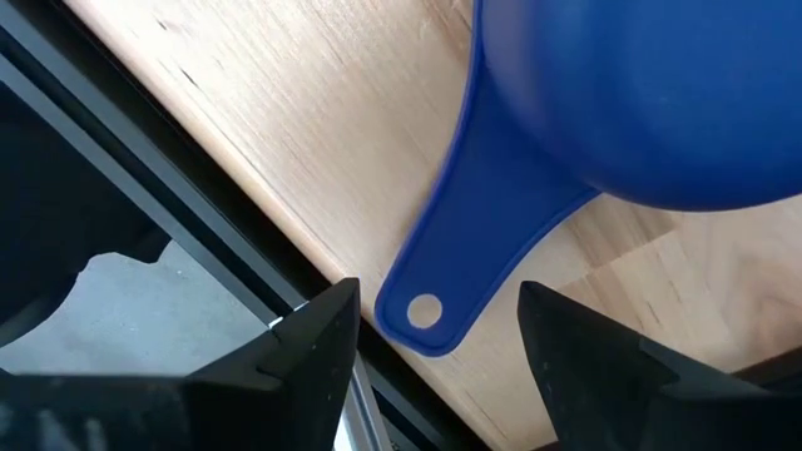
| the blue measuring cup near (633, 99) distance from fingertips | 0.066 meters |
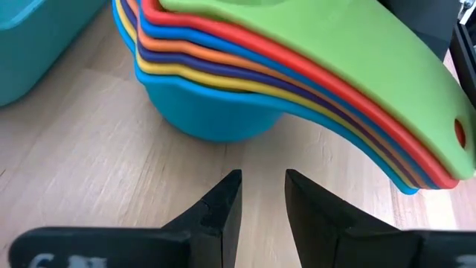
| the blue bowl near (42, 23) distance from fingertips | 0.107 meters |
